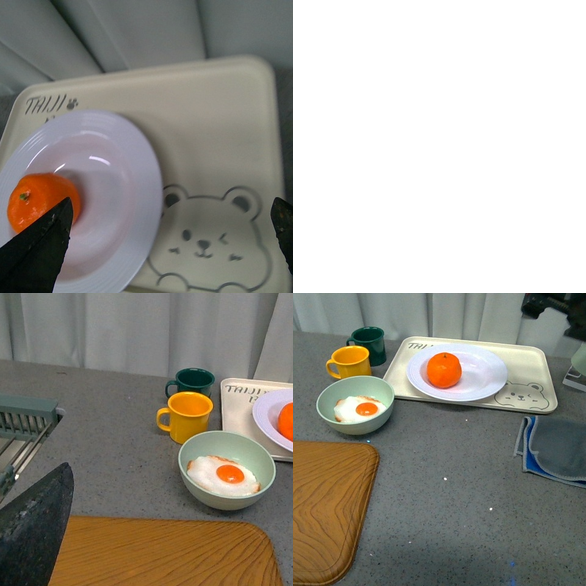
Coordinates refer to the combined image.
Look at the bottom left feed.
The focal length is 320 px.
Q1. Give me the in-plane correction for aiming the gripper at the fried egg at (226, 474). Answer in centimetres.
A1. 6.5 to the right, then 23.2 down

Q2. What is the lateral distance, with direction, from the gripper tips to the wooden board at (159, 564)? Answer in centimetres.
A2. 2.6 to the left

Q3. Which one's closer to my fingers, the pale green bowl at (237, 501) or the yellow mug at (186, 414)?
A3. pale green bowl

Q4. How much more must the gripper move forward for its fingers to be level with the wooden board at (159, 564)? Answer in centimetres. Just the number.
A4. 14.1

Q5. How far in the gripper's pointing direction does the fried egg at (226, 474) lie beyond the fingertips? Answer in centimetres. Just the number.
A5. 27.4

